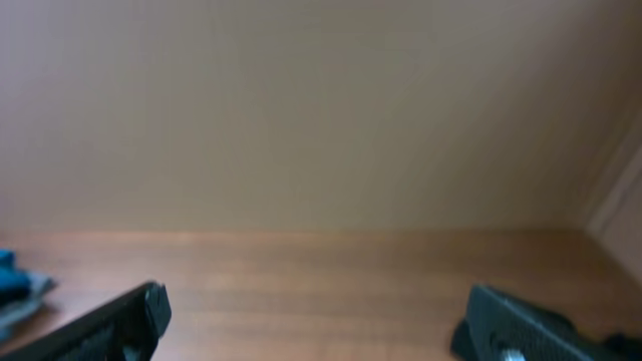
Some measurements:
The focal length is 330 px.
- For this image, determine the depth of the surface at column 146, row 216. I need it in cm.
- Approx. 78.1 centimeters
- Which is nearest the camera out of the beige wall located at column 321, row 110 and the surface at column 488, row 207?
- The beige wall located at column 321, row 110
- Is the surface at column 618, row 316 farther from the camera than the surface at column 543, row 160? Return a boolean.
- False
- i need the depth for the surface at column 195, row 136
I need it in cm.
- Approx. 65.5 centimeters
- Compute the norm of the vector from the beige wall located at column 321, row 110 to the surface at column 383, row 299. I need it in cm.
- Approx. 36.7 centimeters
